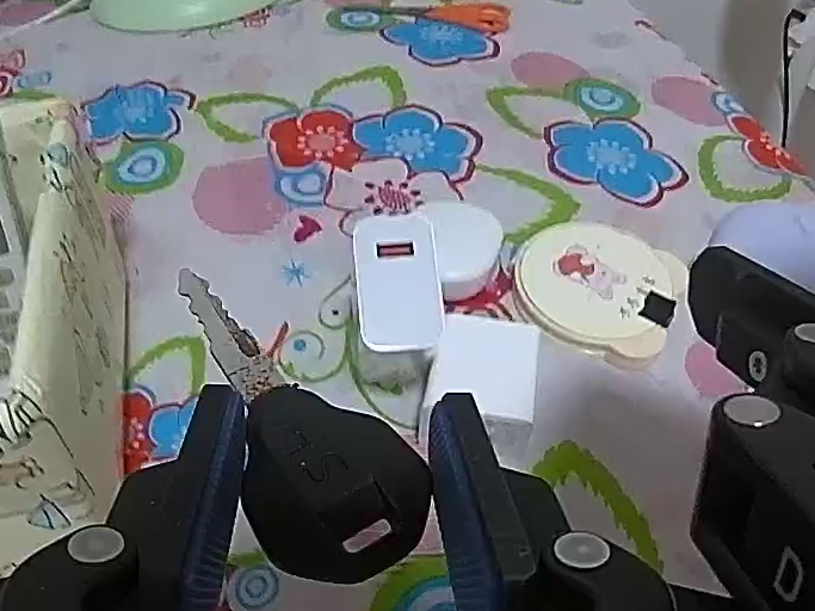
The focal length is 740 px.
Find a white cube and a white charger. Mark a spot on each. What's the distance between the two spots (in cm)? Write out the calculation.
White cube: at (483, 368), depth ≈ 25.4 cm
White charger: at (396, 297), depth ≈ 24.0 cm
Gap across the image ≈ 4.3 cm
Depth gap = 25.4 - 24.0 = 1.4 cm
Straight-line distance = √(gap across the image² + depth gap²) = √(4.3² + 1.4²) = 4.5 cm
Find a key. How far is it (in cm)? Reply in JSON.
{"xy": [332, 487], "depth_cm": 11.2}
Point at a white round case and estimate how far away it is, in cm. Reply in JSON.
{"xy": [467, 248], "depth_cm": 31.3}
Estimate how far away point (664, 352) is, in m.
0.28
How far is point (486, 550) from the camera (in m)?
0.07
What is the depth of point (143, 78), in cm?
48.5
